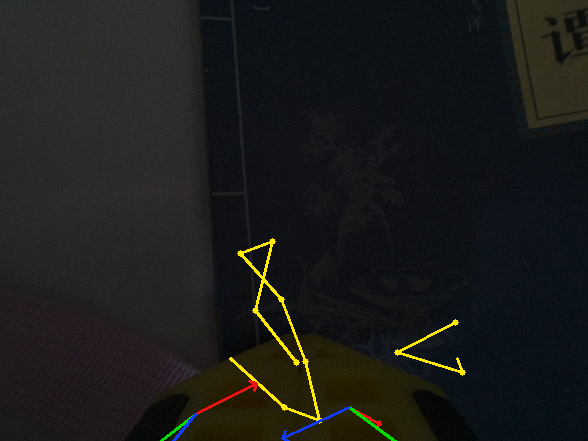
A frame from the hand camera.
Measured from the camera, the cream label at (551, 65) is 116 millimeters away.
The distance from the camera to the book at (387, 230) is 101 millimeters.
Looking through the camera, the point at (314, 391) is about 64 millimeters away.
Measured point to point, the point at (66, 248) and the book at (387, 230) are 80 millimeters apart.
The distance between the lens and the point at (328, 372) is 71 millimeters.
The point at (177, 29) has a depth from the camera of 98 millimeters.
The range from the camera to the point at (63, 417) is 76 millimeters.
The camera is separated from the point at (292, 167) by 96 millimeters.
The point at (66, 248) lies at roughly 81 millimeters from the camera.
